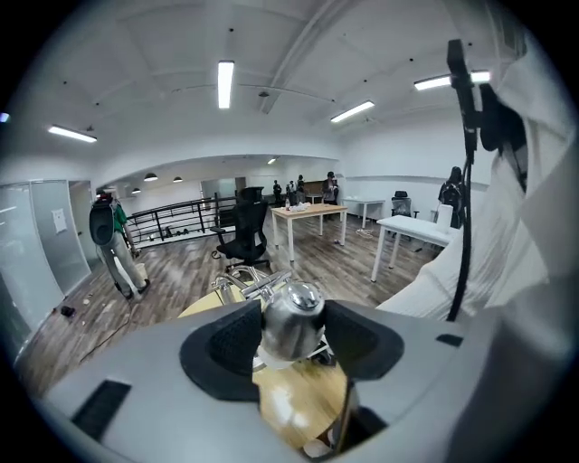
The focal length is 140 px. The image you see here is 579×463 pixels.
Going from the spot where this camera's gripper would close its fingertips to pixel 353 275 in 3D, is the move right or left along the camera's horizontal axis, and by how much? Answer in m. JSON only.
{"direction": "right", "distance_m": 0.839}

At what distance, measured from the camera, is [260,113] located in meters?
3.097

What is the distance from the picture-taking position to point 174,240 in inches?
126.97

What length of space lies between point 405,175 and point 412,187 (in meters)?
0.367

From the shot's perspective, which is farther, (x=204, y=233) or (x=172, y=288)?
(x=204, y=233)

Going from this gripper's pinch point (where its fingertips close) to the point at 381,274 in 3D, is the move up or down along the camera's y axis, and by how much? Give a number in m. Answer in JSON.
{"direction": "down", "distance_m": 0.534}

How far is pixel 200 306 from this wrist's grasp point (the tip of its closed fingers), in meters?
0.580

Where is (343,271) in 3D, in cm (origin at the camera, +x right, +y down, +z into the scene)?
(73.8, 55.7, 182.7)

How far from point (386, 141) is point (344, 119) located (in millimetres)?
1452

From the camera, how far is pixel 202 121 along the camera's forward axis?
8.541 feet

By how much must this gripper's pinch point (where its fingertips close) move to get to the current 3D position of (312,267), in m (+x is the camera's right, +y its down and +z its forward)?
(0.311, 0.466, 1.881)

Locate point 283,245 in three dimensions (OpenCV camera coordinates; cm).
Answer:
(-15.6, 26.8, 279.4)

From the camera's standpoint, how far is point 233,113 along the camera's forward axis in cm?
283.6

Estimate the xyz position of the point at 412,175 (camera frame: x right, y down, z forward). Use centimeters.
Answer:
(313.0, -146.2, 267.0)

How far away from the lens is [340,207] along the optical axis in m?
2.358

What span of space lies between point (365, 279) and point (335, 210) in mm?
1218

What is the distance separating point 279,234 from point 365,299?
2504mm

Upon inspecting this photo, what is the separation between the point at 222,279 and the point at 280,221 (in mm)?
4495

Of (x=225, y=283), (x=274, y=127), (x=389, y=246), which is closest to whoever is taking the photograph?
(x=225, y=283)

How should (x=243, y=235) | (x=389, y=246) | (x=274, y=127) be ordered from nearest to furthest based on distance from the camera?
(x=243, y=235), (x=389, y=246), (x=274, y=127)

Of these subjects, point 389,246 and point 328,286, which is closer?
point 328,286

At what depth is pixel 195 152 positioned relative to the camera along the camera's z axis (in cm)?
285.8

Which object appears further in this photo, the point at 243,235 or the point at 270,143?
the point at 270,143

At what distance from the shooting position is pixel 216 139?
9.694 feet

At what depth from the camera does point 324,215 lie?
17.107ft

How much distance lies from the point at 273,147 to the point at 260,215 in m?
3.073

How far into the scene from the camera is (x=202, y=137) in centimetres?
278.3
